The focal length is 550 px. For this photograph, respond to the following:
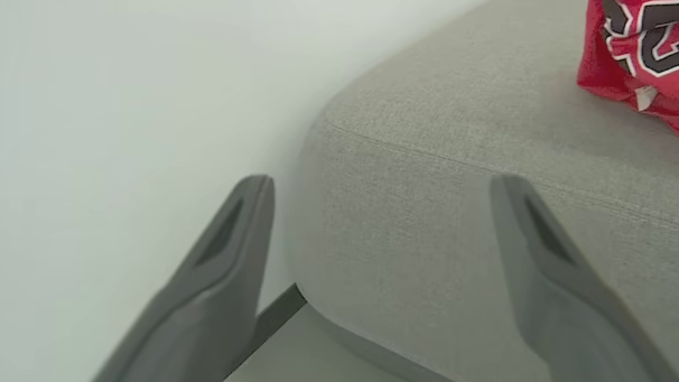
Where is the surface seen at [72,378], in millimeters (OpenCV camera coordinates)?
(-229, 160, 520)

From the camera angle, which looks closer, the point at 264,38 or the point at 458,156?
the point at 458,156

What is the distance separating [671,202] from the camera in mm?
364

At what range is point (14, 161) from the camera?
412 mm

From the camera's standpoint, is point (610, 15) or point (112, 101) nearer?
point (610, 15)

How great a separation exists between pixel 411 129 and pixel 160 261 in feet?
0.89

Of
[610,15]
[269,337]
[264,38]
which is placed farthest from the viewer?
[269,337]

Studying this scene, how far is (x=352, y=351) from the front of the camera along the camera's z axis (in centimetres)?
71.1

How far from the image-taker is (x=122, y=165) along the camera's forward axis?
481mm

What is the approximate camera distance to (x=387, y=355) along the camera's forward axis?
604mm

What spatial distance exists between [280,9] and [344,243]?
0.24m

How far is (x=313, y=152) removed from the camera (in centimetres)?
52.8

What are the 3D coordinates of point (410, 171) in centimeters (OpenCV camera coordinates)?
(5.9, -1.6, 46.0)

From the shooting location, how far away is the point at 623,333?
70 mm

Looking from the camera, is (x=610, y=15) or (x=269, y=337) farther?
(x=269, y=337)

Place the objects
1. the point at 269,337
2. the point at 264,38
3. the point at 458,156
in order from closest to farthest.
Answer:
the point at 458,156 → the point at 264,38 → the point at 269,337

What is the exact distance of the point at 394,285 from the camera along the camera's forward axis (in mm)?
504

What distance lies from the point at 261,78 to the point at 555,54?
0.30 meters

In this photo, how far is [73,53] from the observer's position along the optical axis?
16.30 inches

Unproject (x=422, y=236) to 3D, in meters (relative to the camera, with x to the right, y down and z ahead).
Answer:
(0.069, 0.038, 0.463)

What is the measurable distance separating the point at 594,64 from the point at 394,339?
30.8cm

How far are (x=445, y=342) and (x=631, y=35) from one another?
0.30m

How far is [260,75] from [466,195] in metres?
0.25
